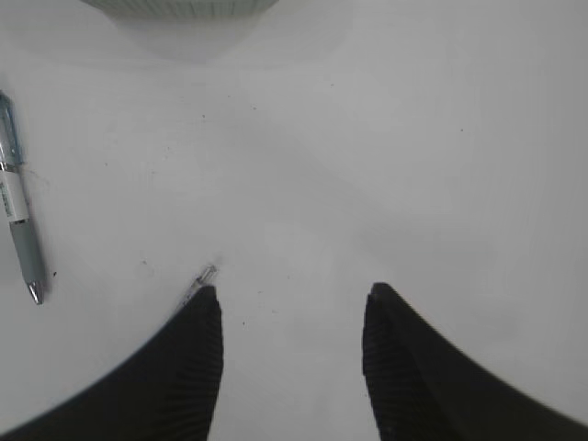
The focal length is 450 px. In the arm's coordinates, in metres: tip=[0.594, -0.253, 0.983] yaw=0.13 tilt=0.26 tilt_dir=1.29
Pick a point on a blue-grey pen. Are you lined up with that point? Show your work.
Blue-grey pen: at (19, 231)
Going straight down, the gripper lands at: (256, 187)
Offset right in the image: about -0.149 m
Offset up in the image: about -0.022 m
Image right, in the arm's axes = (cos(yaw), sin(yaw)) = (cos(0.13), sin(0.13)) = (0.992, 0.130)
Image up, in the arm's axes = (-sin(yaw), cos(yaw)) = (-0.130, 0.992)
Move = offset right * image right + offset up * image up = -0.149 * (0.992, 0.130) + (-0.022) * (-0.130, 0.992) = (-0.145, -0.041) m
Target = tip + move = (0.594, -0.253) + (-0.145, -0.041) = (0.449, -0.294) m
Length of the move = sqrt((-0.145)^2 + (-0.041)^2) = 0.151 m
Lined up (within 0.02 m)? 0.151 >= 0.02, so no
